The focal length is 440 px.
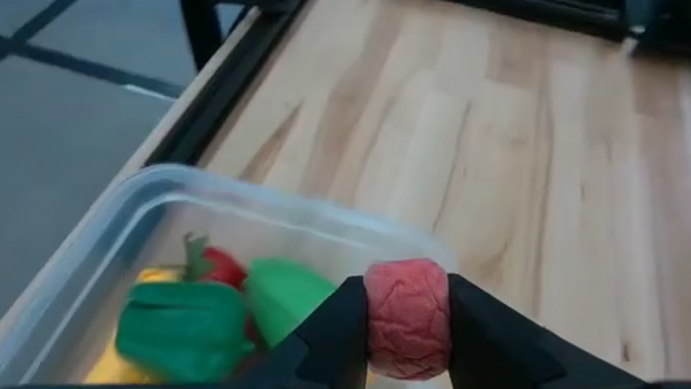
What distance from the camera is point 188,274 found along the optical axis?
24.4 centimetres

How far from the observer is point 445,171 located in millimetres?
329

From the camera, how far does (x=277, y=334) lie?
0.209 metres

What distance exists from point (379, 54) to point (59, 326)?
12.74 inches

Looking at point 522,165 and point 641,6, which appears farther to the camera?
point 641,6

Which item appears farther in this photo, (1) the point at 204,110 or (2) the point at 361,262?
(1) the point at 204,110

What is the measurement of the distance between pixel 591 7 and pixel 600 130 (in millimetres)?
160

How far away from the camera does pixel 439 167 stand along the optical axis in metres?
0.330

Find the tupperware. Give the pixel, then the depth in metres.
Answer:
(125, 263), 0.226 metres

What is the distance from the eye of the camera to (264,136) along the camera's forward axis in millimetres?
342

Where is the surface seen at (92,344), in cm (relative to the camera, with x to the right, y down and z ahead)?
(-12.0, 7.1, 20.9)

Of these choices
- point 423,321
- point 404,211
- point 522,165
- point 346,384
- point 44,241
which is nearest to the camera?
point 346,384

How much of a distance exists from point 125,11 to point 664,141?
204.7 centimetres

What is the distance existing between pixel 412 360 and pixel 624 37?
1.512 ft

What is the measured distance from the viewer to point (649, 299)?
0.893 ft

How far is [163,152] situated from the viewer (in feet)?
1.000

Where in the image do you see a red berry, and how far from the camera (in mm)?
[408,318], 92 mm

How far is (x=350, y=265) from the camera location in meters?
0.232

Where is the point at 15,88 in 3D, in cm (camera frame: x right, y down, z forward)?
(-113.9, -36.5, 158.2)
